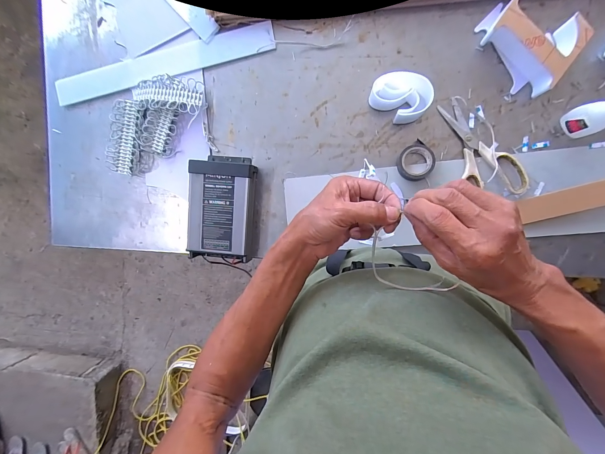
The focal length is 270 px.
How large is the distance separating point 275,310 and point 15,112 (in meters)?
2.130

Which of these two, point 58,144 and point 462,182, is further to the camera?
point 58,144

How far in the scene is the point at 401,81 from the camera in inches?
16.79

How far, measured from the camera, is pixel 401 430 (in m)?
0.202

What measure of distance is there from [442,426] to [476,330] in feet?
0.367

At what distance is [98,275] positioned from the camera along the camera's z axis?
54.90 inches

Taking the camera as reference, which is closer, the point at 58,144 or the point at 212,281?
the point at 58,144

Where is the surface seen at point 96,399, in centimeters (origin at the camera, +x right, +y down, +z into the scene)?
(-96.3, 80.5, 127.0)

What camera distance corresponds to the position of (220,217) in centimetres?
47.9

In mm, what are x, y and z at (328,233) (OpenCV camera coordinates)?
(27, 7, 283)

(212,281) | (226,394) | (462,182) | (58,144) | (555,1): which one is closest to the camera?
(462,182)

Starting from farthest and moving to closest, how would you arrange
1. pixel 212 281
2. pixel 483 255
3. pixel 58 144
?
pixel 212 281, pixel 58 144, pixel 483 255

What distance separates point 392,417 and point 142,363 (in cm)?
160.5

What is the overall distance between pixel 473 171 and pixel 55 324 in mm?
1953

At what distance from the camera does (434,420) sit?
8.11 inches

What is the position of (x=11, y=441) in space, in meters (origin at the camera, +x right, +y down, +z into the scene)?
(-1.399, 1.030, 1.308)

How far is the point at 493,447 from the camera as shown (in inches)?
7.12

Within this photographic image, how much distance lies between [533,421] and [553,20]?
1.827 ft

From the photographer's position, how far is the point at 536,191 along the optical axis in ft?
1.458

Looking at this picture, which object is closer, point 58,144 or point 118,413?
point 58,144

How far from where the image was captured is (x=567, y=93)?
429mm

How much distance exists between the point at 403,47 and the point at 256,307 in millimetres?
480

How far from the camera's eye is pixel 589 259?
0.444 metres
